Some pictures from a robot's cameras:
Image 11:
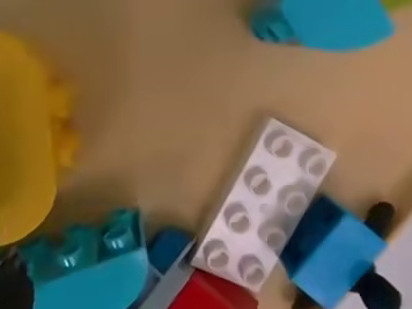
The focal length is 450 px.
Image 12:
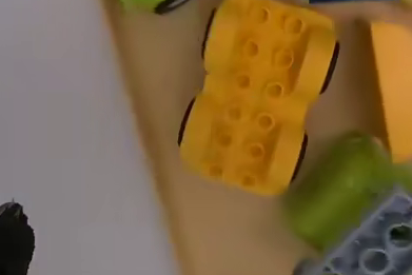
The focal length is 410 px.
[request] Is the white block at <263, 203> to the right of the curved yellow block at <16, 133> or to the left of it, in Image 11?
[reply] right
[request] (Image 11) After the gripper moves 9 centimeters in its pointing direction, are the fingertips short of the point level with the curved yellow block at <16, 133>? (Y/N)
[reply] N
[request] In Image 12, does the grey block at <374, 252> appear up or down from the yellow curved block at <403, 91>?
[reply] down
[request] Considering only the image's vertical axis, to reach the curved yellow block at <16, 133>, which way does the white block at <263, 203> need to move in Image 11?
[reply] up
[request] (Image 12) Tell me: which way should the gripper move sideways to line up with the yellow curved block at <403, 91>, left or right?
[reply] right
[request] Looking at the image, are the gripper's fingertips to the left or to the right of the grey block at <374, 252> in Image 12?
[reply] left
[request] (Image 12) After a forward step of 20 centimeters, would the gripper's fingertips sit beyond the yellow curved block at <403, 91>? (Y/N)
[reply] Y
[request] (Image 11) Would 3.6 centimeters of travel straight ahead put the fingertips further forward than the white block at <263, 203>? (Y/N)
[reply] N
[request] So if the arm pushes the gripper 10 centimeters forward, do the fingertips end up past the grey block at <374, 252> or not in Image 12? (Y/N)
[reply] Y
